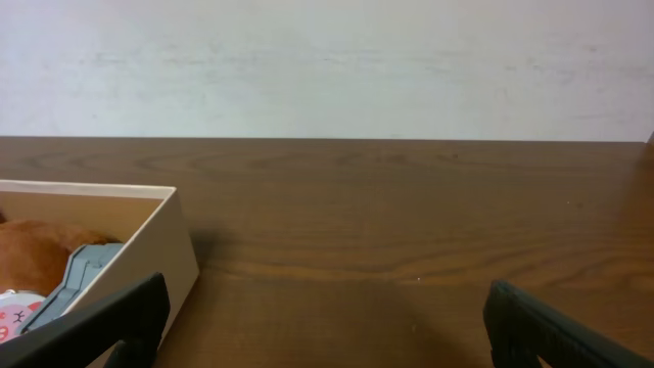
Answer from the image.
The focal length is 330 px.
Operator: Horizontal alignment with the brown plush near x=39, y=243 requires moving which way, left or right?
Robot: Pretty sure it's left.
Operator: What's the distance from my viewpoint to the brown plush near x=39, y=243 (m)?
Robot: 0.243 m, roughly.
